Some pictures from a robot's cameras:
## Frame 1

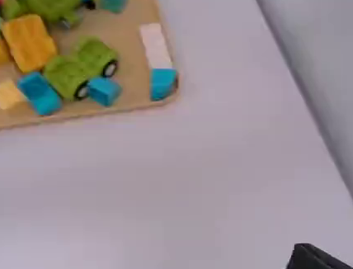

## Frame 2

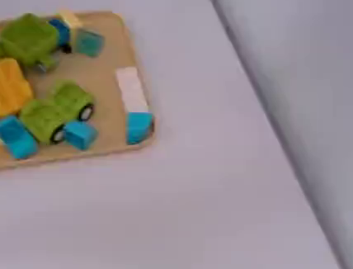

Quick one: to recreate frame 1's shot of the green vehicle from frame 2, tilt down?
yes
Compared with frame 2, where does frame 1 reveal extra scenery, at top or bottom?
bottom
